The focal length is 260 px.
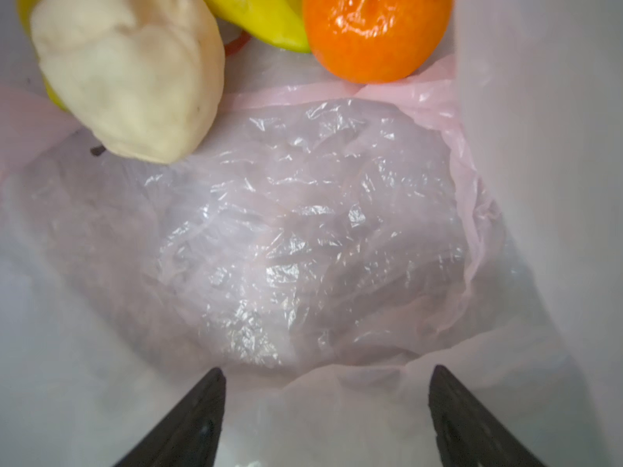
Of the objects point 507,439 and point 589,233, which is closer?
point 507,439

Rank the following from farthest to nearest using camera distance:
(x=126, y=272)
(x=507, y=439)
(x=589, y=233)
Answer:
(x=126, y=272)
(x=589, y=233)
(x=507, y=439)

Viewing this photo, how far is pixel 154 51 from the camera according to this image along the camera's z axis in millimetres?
102

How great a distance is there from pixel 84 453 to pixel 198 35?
0.762 ft

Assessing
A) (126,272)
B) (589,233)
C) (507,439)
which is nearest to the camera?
(507,439)

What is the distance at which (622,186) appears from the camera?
0.358 feet

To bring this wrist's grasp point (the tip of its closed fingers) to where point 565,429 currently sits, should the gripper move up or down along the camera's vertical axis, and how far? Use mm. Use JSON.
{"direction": "down", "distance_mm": 32}

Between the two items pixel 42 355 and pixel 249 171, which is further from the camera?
pixel 42 355

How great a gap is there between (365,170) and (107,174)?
0.157 m

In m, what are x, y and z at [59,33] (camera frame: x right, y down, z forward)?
(-0.091, -0.068, 0.100)

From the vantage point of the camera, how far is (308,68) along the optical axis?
134mm

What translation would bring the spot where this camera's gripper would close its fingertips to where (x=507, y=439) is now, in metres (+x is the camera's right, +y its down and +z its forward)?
(0.040, -0.004, -0.035)

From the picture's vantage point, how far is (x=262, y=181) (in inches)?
5.57

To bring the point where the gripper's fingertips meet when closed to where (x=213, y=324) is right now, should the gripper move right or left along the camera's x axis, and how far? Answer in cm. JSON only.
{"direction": "left", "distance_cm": 6.1}

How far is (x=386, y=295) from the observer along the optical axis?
130mm

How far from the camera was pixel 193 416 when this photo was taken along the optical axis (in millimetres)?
75

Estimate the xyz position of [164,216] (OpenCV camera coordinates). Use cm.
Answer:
(-8.5, -0.9, 15.8)

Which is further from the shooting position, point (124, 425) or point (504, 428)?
point (124, 425)

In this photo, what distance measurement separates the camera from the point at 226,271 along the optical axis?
0.489 ft

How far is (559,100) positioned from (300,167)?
0.127 meters

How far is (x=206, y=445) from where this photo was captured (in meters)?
0.085

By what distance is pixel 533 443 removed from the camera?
0.372 feet

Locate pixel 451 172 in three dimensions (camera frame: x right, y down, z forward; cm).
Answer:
(6.8, -2.8, 12.3)

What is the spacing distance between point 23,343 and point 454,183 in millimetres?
282

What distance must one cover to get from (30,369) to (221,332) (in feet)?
0.464

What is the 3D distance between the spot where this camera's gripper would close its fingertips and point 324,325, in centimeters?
4.2

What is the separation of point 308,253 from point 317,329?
0.123ft
